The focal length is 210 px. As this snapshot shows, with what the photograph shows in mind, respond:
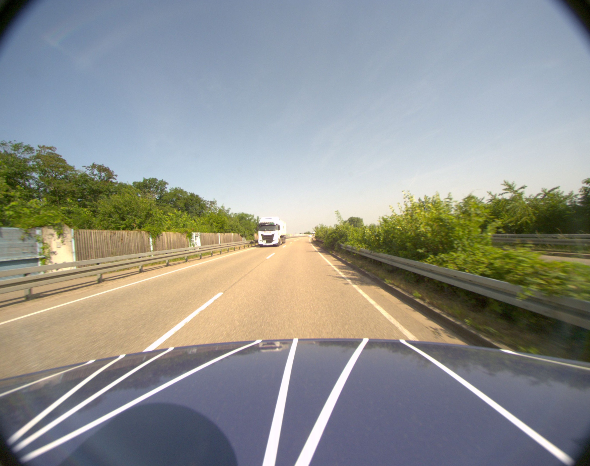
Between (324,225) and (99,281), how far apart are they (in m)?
32.3

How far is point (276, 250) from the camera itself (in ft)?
71.1

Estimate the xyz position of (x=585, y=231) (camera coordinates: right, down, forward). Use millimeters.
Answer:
(18069, -214, 12932)

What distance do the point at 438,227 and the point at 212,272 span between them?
8823 millimetres

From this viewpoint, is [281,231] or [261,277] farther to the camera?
[281,231]

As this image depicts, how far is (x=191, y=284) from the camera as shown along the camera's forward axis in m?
7.42

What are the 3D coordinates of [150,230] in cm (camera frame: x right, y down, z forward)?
(-970, -32, 1378)

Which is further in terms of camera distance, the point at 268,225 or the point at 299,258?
the point at 268,225

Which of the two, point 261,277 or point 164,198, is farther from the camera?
point 164,198

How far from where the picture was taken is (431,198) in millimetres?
30663

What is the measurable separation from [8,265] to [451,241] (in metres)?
13.3

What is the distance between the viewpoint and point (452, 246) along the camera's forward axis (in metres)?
4.46

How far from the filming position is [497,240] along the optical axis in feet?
14.7

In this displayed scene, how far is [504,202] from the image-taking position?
1632 cm

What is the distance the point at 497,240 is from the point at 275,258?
449 inches

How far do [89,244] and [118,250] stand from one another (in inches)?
64.2

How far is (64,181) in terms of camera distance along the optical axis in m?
29.0

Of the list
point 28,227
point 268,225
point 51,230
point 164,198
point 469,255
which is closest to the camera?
point 469,255

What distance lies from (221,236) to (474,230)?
25467mm

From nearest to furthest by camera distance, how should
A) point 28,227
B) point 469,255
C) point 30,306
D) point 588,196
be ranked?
point 469,255, point 30,306, point 28,227, point 588,196

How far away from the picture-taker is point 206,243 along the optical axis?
22.2m

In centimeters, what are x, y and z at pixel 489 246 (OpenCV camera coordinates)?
(390, 22, 417)

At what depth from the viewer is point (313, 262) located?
12248mm
